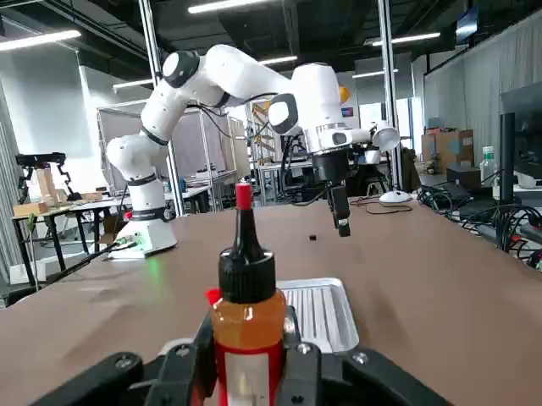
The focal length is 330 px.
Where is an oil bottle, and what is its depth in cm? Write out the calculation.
Pixel: (247, 317)
Edge pixels: (221, 294), (283, 294)
Size in the image = 283 - 221 = 62 px
Actual size ≈ 2.3 cm
Distance = focal length * actual size / size in the image = 330 * 2.3 / 62 = 12.2 cm
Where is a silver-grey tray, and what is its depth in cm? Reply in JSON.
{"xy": [318, 299], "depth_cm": 63.3}
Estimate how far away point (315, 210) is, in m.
1.496
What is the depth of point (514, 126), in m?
1.149
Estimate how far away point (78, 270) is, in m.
1.047
